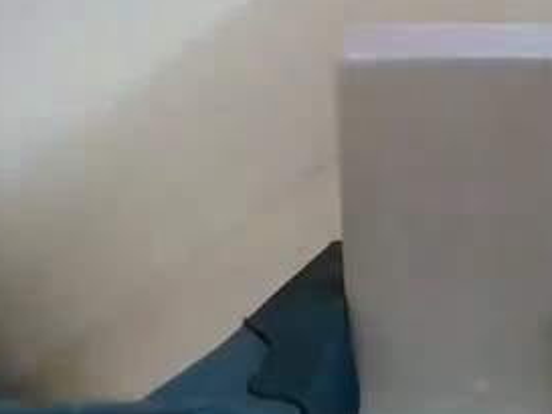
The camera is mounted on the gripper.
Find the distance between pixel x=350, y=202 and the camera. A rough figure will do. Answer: Roughly 8 centimetres
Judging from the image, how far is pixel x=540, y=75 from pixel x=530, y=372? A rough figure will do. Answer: Roughly 4 centimetres
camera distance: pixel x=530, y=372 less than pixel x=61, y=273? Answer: Yes
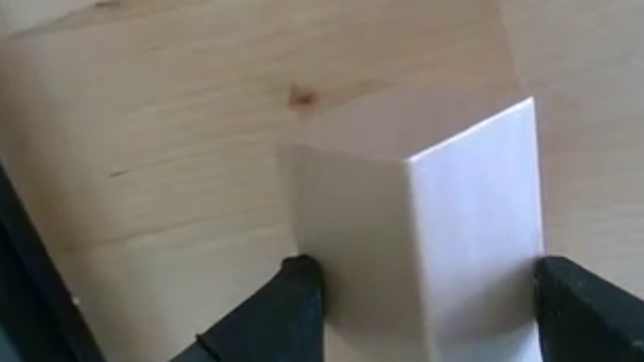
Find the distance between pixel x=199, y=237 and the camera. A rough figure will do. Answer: Roughly 13 centimetres
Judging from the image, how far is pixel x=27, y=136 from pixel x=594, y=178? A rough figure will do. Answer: Roughly 11 centimetres
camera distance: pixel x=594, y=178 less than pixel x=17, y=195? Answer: Yes
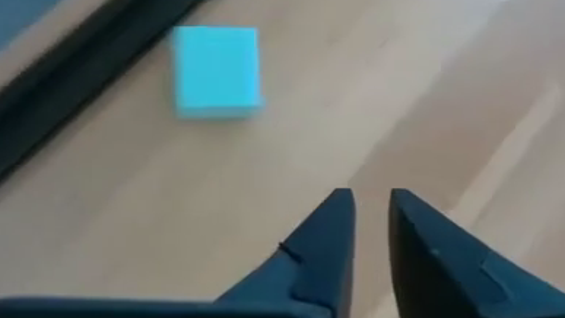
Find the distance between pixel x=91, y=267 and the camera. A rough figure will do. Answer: Roughly 19 centimetres
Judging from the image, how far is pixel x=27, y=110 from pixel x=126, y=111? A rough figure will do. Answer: Roughly 3 centimetres
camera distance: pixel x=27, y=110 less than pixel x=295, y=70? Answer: Yes
